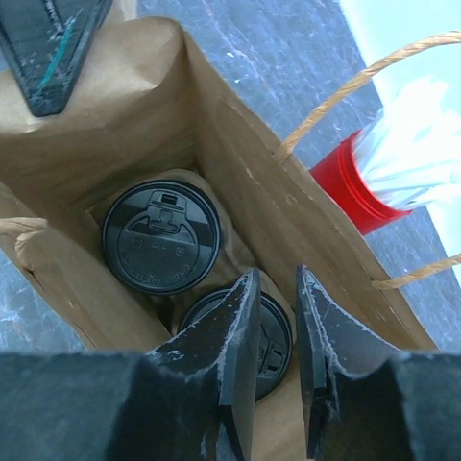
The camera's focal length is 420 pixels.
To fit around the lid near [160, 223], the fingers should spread nine centimetres.
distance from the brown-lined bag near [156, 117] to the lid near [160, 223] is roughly ten centimetres
